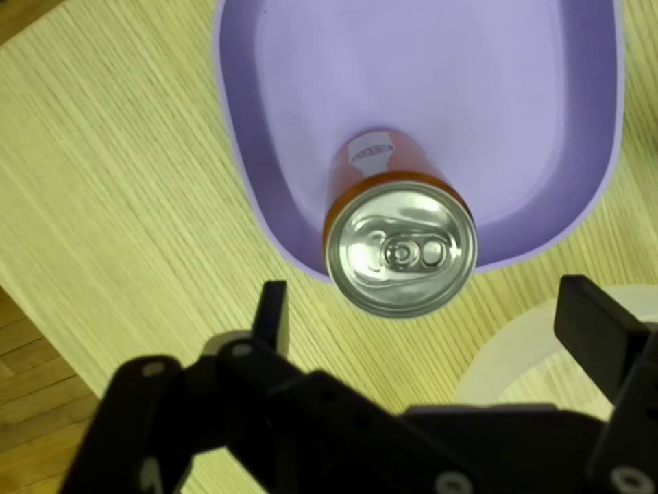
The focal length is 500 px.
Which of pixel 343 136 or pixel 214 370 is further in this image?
pixel 343 136

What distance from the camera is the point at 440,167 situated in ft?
0.893

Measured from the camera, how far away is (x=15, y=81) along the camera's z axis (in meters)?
0.263

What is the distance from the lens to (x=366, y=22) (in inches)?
9.81

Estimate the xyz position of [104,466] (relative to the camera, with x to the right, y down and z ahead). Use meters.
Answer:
(-0.037, 0.036, 0.082)

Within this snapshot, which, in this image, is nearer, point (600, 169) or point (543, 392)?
point (600, 169)

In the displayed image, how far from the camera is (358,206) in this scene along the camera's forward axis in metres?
0.170

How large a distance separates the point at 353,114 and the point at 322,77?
0.025 meters

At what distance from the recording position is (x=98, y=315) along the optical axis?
30.9 cm

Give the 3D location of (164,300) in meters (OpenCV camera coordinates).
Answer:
(-0.099, 0.033, 0.304)

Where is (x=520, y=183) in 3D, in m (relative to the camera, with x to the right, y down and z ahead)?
(0.104, -0.035, 0.274)

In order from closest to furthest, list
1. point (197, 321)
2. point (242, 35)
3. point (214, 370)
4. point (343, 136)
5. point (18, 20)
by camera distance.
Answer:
point (214, 370)
point (242, 35)
point (343, 136)
point (197, 321)
point (18, 20)

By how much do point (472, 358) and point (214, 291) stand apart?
0.541 feet

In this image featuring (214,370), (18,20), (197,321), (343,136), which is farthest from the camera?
(18,20)

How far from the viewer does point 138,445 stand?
3.39 inches

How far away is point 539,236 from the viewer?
0.885 feet

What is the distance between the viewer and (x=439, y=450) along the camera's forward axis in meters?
0.076

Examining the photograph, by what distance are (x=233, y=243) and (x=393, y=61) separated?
5.22 inches

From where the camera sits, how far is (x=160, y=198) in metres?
0.284

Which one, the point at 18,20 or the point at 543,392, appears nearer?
the point at 543,392

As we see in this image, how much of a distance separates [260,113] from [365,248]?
12.3 cm

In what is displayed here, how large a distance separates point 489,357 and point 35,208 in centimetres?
27.7

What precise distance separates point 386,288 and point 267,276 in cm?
13.2
